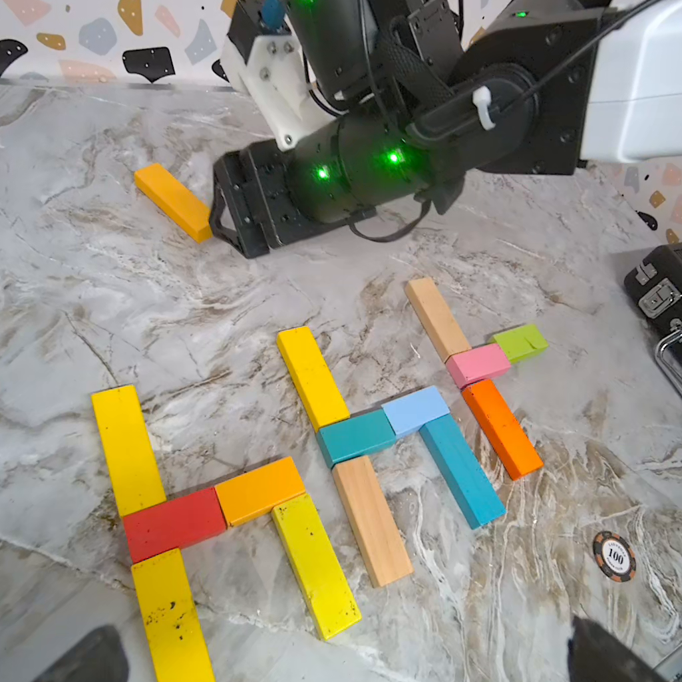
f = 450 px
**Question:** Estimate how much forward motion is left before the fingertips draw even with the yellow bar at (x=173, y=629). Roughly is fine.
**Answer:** 12 centimetres

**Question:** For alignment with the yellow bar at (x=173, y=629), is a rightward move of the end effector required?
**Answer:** no

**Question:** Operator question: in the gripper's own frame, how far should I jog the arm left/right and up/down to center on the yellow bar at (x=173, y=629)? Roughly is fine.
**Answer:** 10 centimetres to the left; 15 centimetres down

